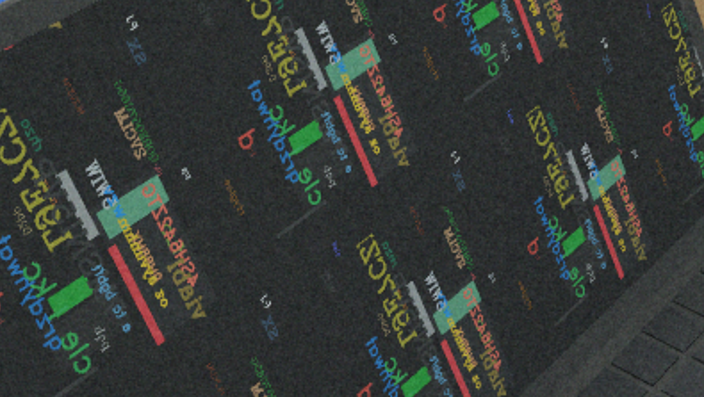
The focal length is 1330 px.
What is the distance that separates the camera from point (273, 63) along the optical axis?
1.155ft

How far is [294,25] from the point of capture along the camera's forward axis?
357 mm

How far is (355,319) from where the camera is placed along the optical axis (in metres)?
0.369

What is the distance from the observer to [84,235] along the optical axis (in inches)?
12.44

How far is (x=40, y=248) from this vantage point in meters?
0.309

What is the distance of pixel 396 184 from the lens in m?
0.379

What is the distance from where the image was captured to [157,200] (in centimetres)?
32.9
